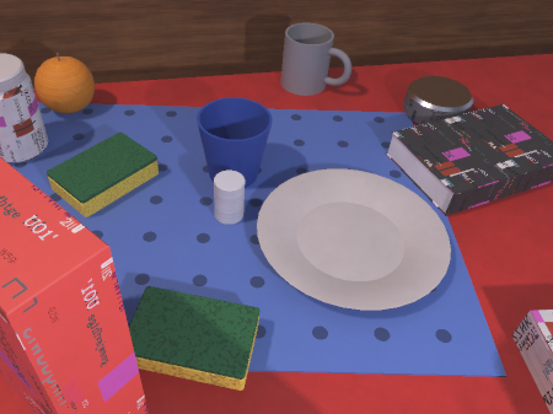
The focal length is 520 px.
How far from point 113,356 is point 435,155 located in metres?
0.447

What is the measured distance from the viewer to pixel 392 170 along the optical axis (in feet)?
2.105

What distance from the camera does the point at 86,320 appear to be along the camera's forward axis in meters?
0.256

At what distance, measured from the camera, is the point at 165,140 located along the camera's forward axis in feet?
2.138

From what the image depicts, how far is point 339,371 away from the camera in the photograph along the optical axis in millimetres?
442

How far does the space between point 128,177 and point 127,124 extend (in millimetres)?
131

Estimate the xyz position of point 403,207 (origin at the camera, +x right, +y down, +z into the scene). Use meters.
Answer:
(0.138, 0.000, 0.579)

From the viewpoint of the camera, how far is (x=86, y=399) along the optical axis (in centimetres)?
29.3

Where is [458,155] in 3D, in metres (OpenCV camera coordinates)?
(0.208, -0.059, 0.617)

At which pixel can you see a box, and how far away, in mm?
(20,285), 221 mm

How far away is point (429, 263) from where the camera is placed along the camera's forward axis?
521mm

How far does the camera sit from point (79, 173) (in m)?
0.555

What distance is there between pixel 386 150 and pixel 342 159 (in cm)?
6.1

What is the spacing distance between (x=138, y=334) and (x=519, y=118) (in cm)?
53.7

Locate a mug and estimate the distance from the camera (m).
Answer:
(310,59), 0.713 m

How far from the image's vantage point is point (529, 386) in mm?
450

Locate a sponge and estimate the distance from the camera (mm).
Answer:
(194, 337), 424 mm

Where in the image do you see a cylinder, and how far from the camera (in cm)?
(229,197), 52.7 cm
